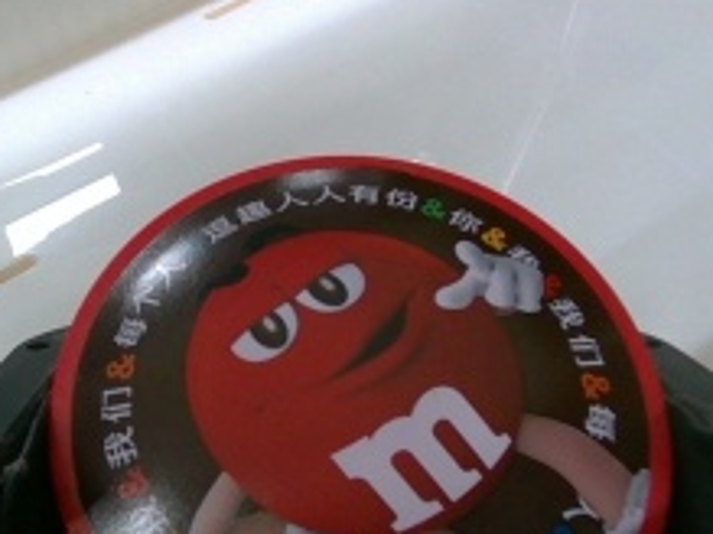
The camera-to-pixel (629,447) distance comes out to 7.7 cm.
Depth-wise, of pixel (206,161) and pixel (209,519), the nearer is pixel (209,519).
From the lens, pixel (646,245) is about 19.1 cm away.
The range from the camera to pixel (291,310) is 8.1 cm.
